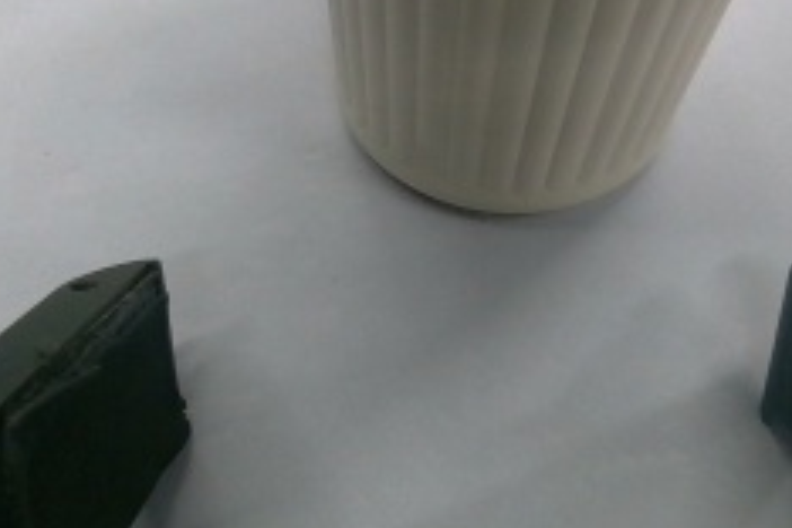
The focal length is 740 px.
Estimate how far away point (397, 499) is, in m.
0.098
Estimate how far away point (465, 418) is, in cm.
10.3
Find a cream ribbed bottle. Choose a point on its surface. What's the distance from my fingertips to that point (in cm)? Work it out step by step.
Where the fingertips would meet: at (492, 328), depth ≈ 11.2 cm
Cream ribbed bottle: at (529, 45), depth ≈ 8.5 cm
Ahead = object depth − fingertip depth = 8.5 − 11.2 = -2.7 cm
Right of the fingertips ≈ 0.2 cm
Down from the fingertips ≈ -3.3 cm
Straight-line distance = √(ahead² + right² + down²) = √((-2.7)² + 0.2² + (-3.3)²) = 4.3 cm
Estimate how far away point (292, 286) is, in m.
0.111
